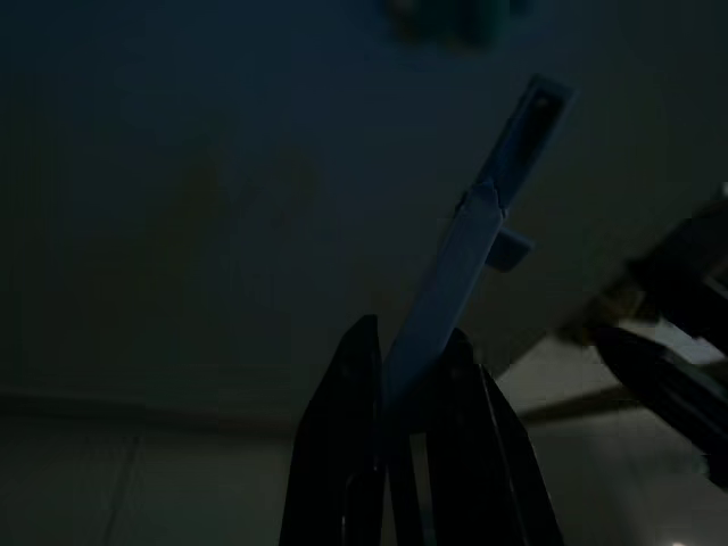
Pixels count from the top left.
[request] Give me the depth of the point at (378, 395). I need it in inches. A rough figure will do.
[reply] about 3 in
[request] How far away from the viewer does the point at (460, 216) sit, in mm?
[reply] about 101 mm
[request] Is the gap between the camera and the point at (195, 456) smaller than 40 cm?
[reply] no
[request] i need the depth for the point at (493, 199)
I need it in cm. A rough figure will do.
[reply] about 10 cm
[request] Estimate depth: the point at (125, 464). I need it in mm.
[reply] about 820 mm
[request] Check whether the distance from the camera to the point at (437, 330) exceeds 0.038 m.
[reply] yes
